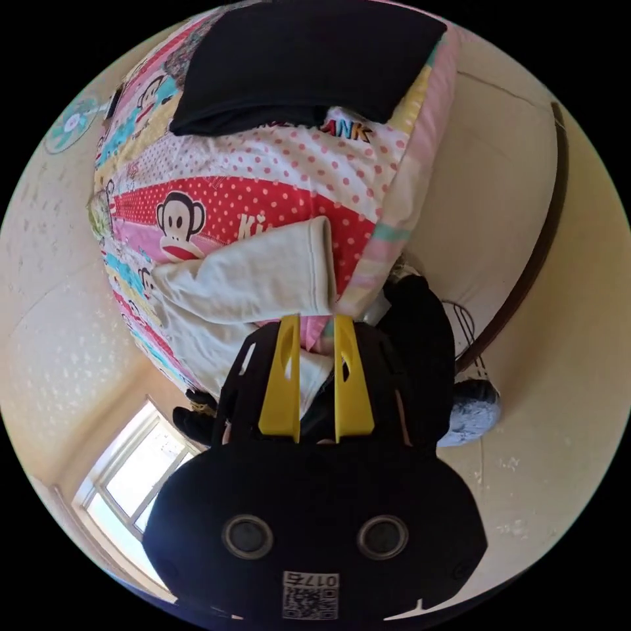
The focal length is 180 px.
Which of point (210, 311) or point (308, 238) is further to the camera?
point (210, 311)

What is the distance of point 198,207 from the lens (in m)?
0.251

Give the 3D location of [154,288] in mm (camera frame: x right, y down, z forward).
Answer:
(-540, -111, 478)

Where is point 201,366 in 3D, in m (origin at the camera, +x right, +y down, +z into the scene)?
(-0.363, 0.145, 0.517)

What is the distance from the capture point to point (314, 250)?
190mm

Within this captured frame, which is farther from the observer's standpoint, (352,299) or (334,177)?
(352,299)

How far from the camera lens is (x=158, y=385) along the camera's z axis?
1.389m

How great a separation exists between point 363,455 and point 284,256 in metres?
0.214

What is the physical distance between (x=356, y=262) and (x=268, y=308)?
5.50 inches

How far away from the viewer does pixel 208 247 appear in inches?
10.98

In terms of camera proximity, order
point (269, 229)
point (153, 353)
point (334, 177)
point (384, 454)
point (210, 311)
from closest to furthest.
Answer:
1. point (384, 454)
2. point (334, 177)
3. point (269, 229)
4. point (210, 311)
5. point (153, 353)

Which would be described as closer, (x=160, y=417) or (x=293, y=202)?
(x=293, y=202)

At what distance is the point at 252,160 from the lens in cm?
17.4

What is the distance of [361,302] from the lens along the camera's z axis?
0.805 feet

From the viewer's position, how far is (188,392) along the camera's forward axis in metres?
0.883

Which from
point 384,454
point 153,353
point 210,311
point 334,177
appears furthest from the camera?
point 153,353

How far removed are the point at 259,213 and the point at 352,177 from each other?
12.7 cm

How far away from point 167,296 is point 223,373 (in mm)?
269

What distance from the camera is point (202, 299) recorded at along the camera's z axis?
33.6 cm

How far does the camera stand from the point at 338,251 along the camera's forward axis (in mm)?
200

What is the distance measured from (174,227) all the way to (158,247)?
132 millimetres

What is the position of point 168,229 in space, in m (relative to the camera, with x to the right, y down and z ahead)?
(-0.321, -0.201, 0.299)

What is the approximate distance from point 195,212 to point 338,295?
0.297m
